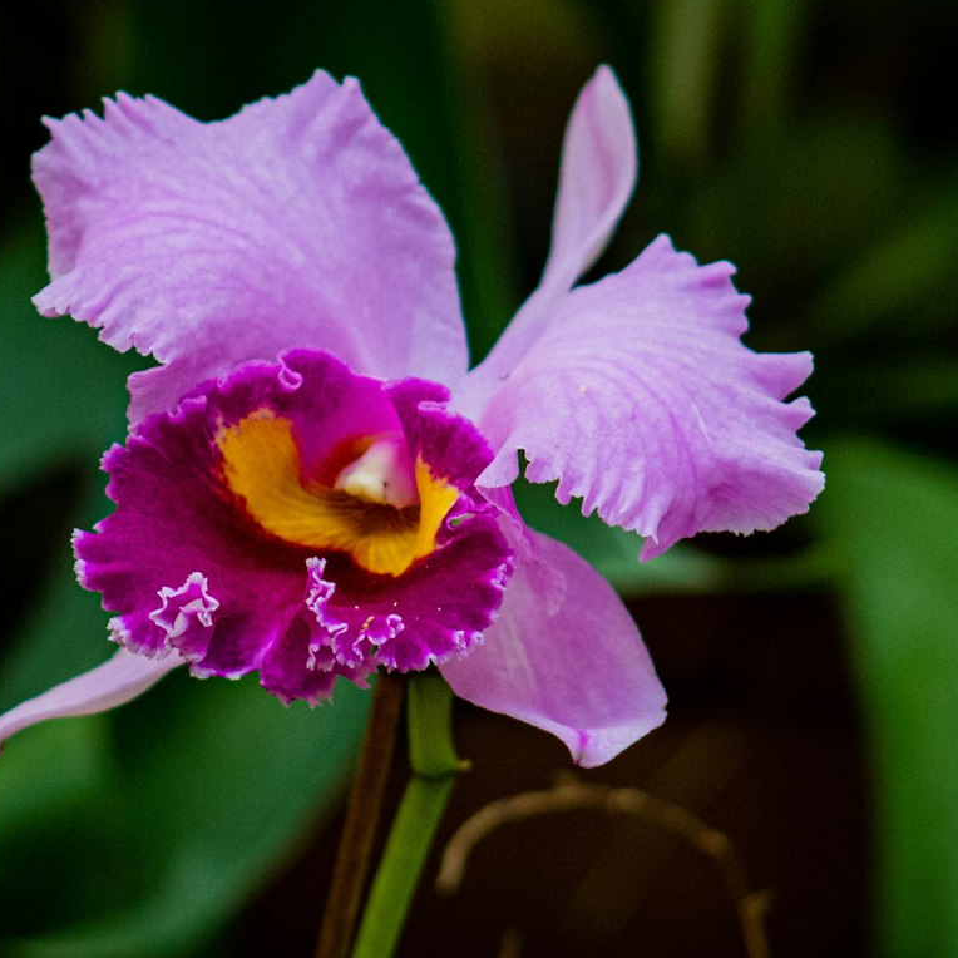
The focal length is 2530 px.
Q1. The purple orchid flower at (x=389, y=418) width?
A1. That'd be about 13.5 centimeters.

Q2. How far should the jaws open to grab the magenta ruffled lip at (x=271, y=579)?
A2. 7.4 centimeters or so.

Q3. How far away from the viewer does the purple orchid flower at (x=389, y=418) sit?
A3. Around 44.8 centimeters.

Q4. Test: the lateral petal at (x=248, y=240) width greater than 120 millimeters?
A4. no

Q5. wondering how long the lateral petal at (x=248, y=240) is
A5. I'd put the lateral petal at (x=248, y=240) at 7.4 centimeters.

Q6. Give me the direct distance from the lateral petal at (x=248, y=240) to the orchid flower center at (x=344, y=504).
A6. Close to 5.1 centimeters.

